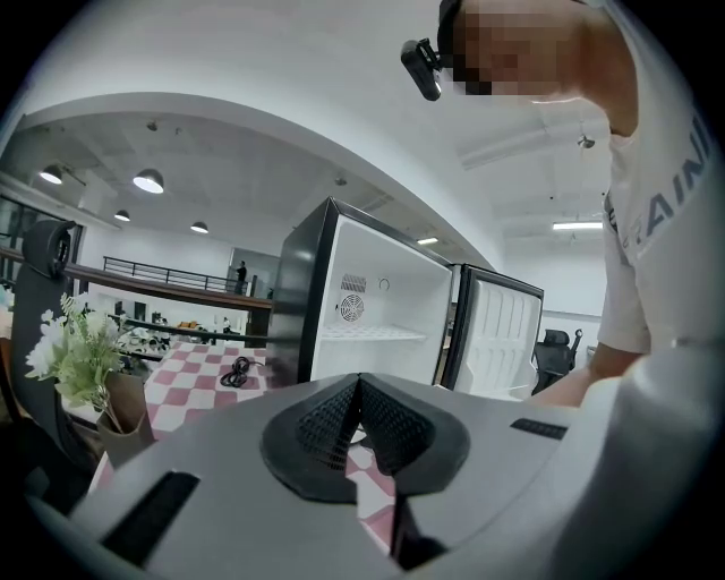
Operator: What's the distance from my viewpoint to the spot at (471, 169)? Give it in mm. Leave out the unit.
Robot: 2100
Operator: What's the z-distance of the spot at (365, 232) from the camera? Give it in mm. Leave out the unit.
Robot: 284
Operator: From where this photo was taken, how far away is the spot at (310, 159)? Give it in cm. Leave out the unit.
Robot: 214.8
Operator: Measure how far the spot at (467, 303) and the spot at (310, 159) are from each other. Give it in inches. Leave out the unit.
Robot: 111.8
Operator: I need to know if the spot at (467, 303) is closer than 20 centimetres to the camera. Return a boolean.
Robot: False
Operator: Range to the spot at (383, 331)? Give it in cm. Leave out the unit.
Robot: 45.3
